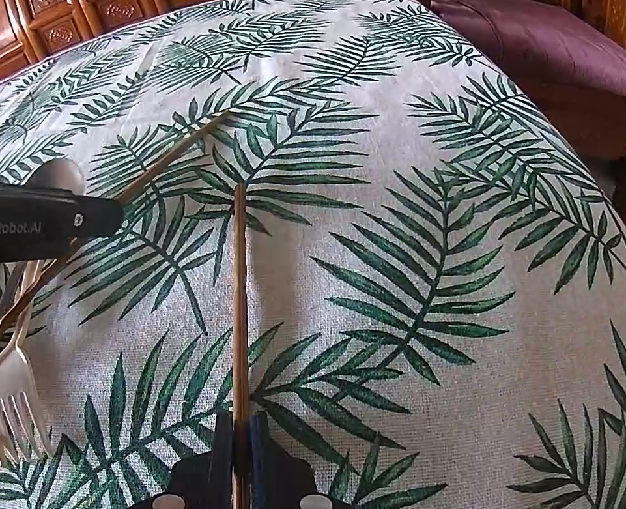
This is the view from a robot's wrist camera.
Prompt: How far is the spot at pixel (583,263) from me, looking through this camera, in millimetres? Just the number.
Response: 157

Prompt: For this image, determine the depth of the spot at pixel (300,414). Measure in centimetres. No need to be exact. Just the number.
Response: 12

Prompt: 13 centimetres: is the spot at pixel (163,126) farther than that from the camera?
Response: yes

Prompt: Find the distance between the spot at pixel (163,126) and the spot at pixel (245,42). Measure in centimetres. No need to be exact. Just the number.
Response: 16

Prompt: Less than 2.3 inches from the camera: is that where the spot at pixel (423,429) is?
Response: no

